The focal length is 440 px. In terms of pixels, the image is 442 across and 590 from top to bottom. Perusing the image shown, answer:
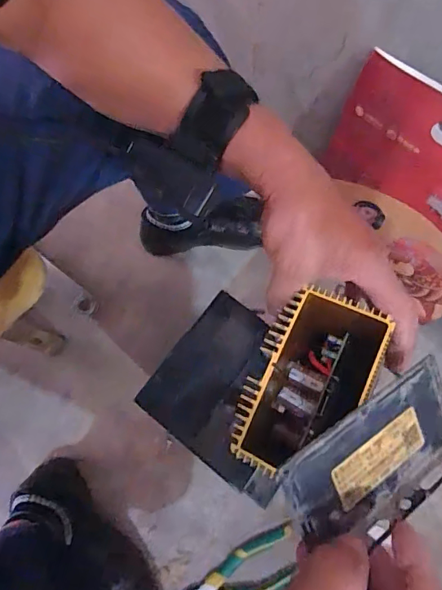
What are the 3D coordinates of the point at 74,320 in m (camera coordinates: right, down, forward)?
(-0.249, 0.039, 0.772)

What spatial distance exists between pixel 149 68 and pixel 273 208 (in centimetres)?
12.2

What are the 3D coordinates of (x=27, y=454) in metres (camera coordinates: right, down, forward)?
(-0.295, 0.237, 0.720)

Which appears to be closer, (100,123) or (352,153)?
(100,123)

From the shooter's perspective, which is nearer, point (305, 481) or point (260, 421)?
point (305, 481)

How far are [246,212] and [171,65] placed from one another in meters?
0.47

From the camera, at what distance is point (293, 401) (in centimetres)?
32.3

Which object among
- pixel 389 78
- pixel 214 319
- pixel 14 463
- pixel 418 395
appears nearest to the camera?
pixel 418 395

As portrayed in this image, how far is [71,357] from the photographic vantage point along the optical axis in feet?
2.51

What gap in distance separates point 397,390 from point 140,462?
0.55 meters

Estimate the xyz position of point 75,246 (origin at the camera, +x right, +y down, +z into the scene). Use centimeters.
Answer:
(-26.5, -9.2, 80.8)

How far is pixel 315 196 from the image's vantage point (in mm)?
278

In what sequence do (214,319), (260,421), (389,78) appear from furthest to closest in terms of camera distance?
(214,319) → (389,78) → (260,421)

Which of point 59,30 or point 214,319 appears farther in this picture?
point 214,319

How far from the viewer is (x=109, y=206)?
0.79 metres

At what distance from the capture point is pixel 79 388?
75.3 centimetres

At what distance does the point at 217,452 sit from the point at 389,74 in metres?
0.42

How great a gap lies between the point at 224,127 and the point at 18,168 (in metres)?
0.22

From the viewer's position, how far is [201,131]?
0.28 m

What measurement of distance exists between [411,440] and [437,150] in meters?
0.31

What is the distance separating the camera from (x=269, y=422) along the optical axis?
0.35 m

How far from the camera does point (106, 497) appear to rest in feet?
2.35

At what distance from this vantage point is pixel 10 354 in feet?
2.52
